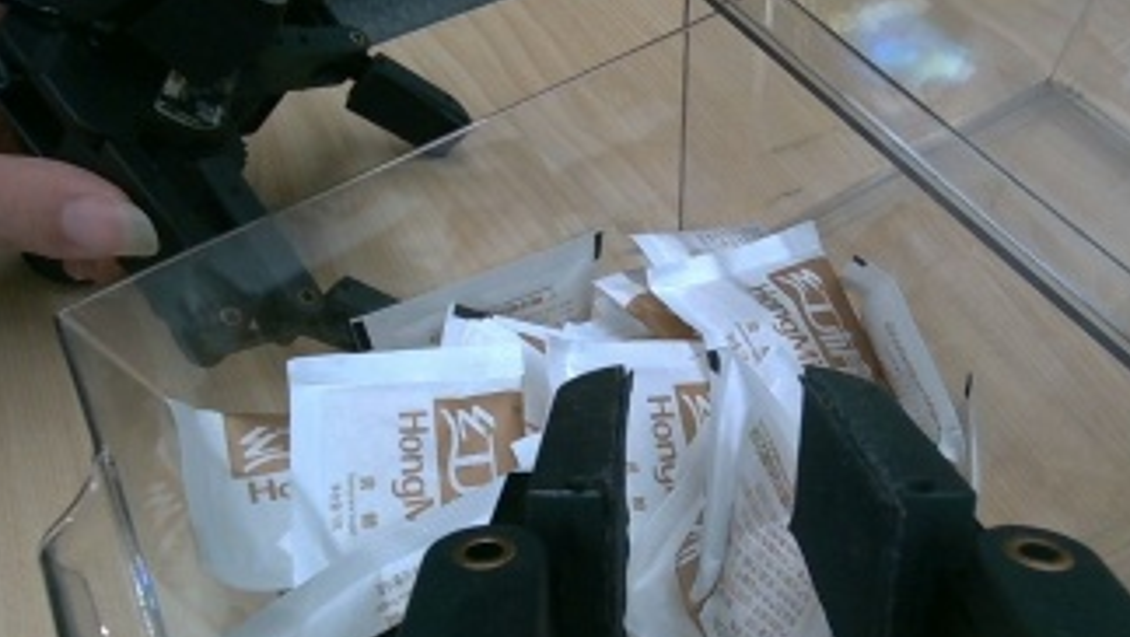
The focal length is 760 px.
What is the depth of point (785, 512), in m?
0.150
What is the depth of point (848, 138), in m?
0.160
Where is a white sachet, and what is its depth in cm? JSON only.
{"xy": [407, 418], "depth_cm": 16.2}
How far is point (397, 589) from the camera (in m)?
0.139
